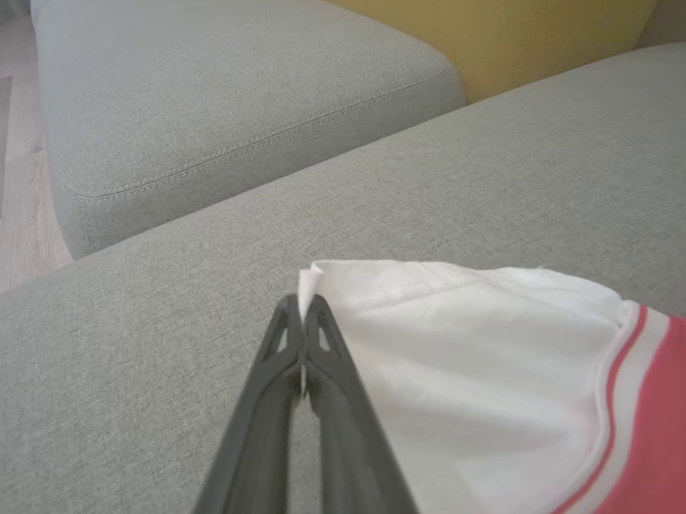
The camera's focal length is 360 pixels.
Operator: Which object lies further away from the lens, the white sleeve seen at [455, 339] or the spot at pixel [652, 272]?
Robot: spot at pixel [652, 272]
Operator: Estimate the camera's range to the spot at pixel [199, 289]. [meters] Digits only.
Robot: 0.203
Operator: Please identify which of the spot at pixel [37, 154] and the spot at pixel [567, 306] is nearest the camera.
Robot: spot at pixel [567, 306]
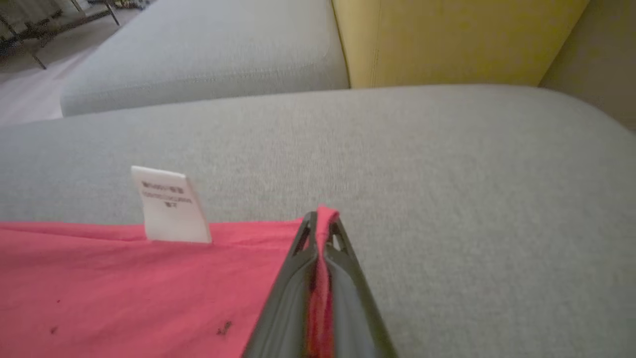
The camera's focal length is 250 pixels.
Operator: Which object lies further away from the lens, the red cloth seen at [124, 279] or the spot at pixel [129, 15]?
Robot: spot at pixel [129, 15]
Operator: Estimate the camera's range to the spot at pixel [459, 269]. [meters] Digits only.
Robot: 0.141
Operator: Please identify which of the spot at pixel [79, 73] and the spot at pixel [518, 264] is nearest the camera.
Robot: spot at pixel [518, 264]
